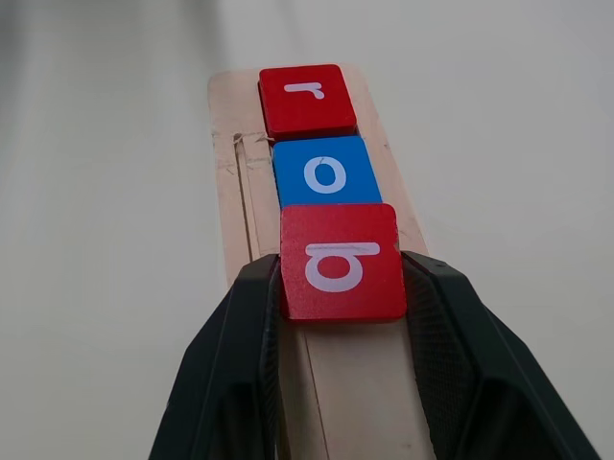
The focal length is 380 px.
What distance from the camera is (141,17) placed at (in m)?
0.17

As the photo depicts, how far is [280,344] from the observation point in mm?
99

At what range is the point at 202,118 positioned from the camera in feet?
0.47

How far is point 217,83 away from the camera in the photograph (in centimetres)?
14.9

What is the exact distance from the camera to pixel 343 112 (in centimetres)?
13.6

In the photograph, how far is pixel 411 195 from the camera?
0.14m

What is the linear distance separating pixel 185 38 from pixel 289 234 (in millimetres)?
117

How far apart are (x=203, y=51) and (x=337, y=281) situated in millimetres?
124

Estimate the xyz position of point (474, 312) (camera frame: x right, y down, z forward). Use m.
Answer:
(0.032, 0.015, 0.069)

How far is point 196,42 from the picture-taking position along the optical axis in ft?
0.54

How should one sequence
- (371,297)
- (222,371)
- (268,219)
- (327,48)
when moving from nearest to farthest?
(222,371) → (371,297) → (268,219) → (327,48)

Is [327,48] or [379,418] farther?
[327,48]

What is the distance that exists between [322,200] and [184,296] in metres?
0.05

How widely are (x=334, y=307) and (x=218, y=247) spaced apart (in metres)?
0.05

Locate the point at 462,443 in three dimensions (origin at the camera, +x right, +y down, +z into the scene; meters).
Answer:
(0.029, 0.038, 0.067)

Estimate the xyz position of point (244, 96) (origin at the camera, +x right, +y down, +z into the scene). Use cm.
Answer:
(-2.2, -5.2, 14.5)

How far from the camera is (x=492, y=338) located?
65 millimetres

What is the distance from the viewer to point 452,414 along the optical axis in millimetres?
68

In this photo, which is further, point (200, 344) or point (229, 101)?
point (229, 101)

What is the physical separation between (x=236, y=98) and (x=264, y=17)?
0.185ft

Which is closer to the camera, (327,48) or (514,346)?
(514,346)

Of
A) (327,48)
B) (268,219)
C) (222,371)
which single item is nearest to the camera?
(222,371)

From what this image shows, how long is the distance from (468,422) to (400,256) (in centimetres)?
4.2
